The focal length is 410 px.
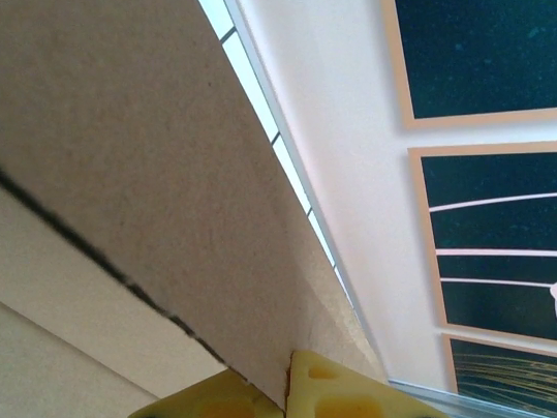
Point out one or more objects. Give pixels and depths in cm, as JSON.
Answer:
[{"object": "paper box", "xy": [102, 129], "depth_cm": 5.0}]

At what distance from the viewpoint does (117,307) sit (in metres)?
0.23

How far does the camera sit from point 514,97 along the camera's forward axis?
32.2cm

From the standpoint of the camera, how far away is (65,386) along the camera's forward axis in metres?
0.21

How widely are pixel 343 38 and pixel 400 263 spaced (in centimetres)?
29.6

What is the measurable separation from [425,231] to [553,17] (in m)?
0.24

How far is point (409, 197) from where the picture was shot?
43.5 cm

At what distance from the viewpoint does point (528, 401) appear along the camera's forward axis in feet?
2.17

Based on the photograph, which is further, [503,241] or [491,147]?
[503,241]

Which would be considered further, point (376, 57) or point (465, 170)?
point (465, 170)

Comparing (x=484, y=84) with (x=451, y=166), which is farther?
(x=451, y=166)

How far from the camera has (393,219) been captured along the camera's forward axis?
46.8cm

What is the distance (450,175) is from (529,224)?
0.10 meters

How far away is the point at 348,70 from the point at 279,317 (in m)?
0.31

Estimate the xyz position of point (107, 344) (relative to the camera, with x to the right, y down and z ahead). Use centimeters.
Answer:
(-9.8, 7.8, 23.1)

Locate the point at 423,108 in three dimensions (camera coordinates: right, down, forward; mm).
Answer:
(125, -87, 357)

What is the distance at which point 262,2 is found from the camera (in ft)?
1.11

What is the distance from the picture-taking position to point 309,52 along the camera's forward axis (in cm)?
35.6
